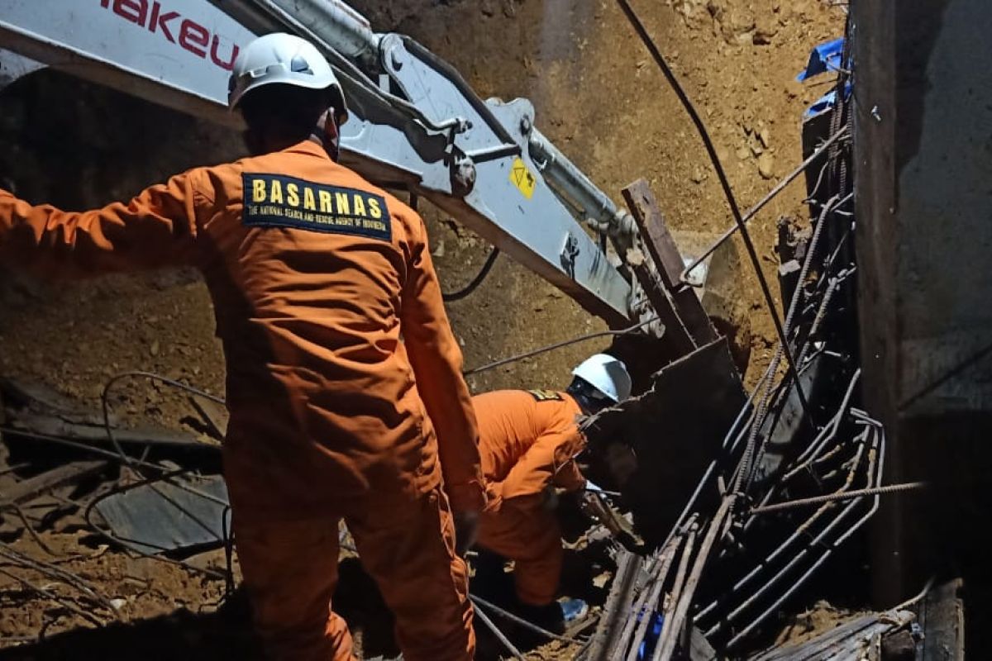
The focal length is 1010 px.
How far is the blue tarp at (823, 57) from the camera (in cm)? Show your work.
Edge pixels: (796, 80), (843, 38)
Real span ≈ 38.0 cm
Span in the image = √((843 − 796)² + (80 − 38)²) = 63 px
Distance from the camera = focal length × real span / span in the image = 1010 × 38.0 / 63 = 609.2 cm
